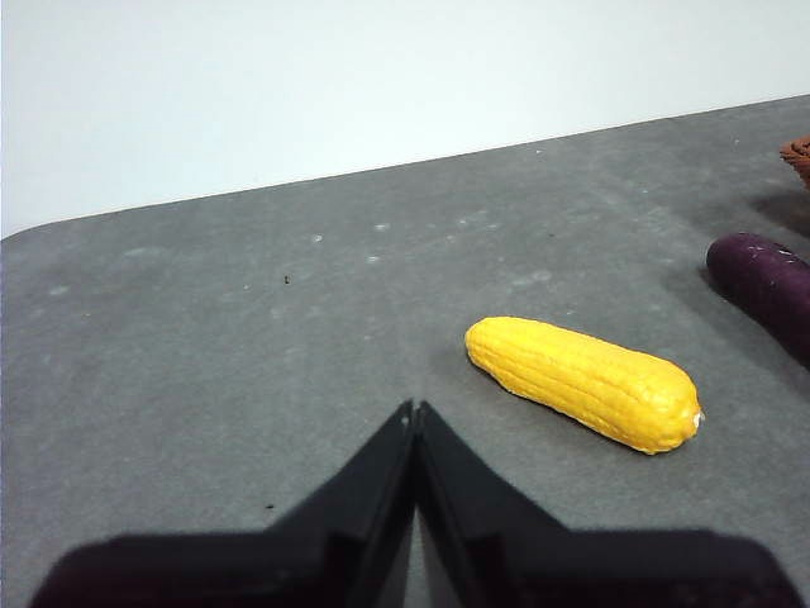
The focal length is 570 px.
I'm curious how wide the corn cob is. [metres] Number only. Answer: 0.043
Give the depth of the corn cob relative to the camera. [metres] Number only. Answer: 0.287
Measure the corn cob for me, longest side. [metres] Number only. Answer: 0.135
